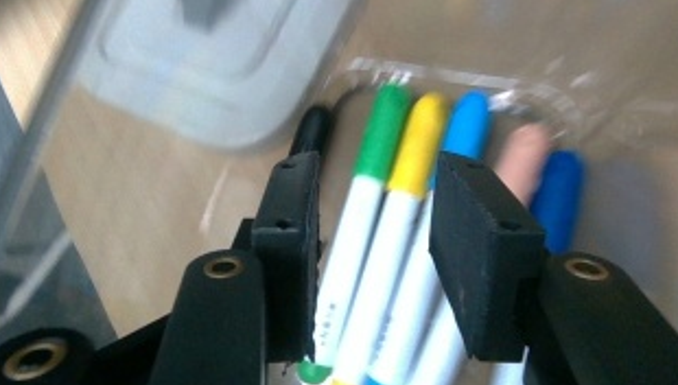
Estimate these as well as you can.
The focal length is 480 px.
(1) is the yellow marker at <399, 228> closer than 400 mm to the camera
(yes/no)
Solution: yes
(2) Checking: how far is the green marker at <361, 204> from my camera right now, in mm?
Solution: Somewhere near 208 mm.
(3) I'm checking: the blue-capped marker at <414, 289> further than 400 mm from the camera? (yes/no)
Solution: no
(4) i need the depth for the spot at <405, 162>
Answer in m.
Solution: It's about 0.206 m away.
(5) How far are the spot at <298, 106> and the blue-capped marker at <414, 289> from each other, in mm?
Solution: Best guess: 108 mm.
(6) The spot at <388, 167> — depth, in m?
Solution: Around 0.210 m.
